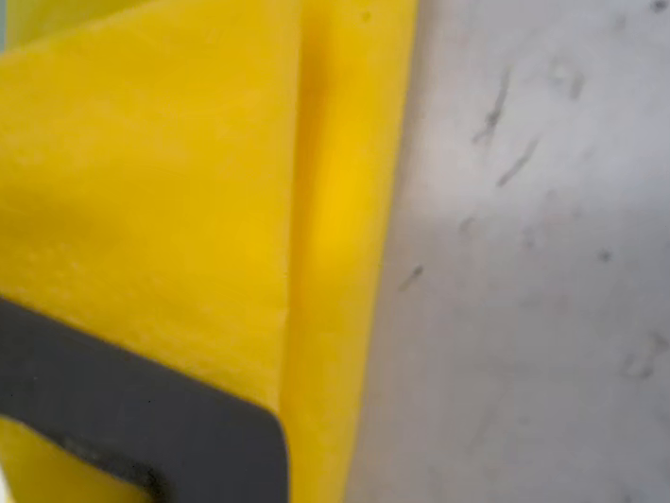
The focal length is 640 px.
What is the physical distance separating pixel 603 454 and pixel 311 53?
0.190 feet

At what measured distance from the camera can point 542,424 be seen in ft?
0.299

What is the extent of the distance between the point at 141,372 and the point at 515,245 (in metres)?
0.054

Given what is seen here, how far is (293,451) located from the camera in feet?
0.297

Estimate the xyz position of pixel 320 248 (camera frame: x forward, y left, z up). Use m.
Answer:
(0.089, 0.003, 0.000)

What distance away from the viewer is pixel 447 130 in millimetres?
98

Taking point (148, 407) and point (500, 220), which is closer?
point (148, 407)

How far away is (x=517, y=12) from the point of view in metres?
0.097

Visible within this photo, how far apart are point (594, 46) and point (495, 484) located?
0.051 m

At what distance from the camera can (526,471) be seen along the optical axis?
0.299 feet

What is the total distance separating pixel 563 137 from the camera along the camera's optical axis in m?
0.094

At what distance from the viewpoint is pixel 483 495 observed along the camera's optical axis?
0.302 ft

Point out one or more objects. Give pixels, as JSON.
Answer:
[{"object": "folded napkin", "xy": [150, 178]}]

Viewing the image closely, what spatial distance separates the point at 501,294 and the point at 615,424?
19 mm

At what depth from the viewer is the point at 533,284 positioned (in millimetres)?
93

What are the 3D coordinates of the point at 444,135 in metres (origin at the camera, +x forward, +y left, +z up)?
(0.098, -0.013, 0.014)
